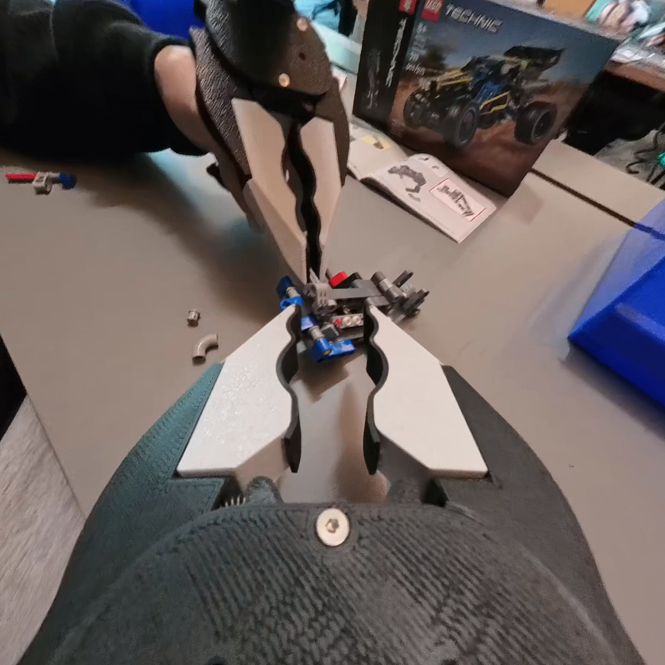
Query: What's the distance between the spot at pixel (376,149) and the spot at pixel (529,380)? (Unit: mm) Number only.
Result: 319
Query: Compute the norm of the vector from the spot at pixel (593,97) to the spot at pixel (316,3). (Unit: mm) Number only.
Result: 4387
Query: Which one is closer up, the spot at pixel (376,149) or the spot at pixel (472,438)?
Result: spot at pixel (472,438)
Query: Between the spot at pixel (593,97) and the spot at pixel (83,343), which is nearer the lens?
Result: spot at pixel (83,343)
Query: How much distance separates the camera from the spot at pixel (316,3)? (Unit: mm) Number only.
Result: 3672
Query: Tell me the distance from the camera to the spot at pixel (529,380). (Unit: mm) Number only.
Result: 207
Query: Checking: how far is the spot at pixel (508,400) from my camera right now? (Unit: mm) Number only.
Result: 195
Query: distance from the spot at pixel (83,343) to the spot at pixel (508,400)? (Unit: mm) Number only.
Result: 281
